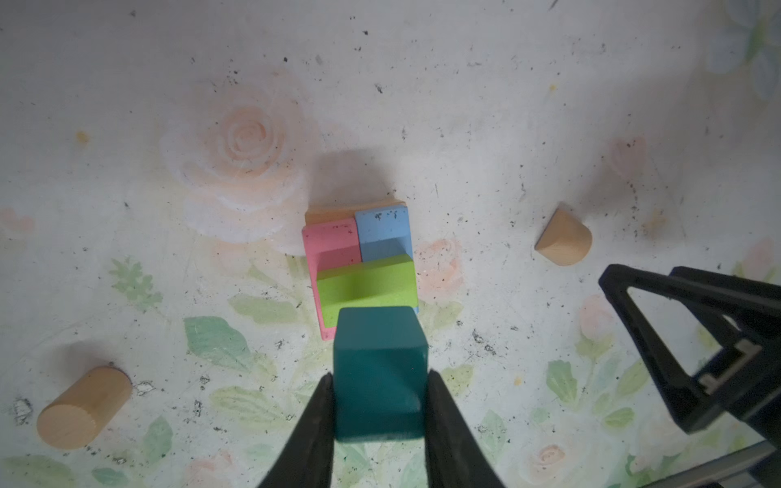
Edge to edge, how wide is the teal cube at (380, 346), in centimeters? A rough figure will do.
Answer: 3
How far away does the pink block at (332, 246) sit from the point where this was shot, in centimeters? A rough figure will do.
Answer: 14
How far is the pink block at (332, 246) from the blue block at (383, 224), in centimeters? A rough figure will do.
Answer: 3
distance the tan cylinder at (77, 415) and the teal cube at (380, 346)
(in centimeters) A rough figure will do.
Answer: 19
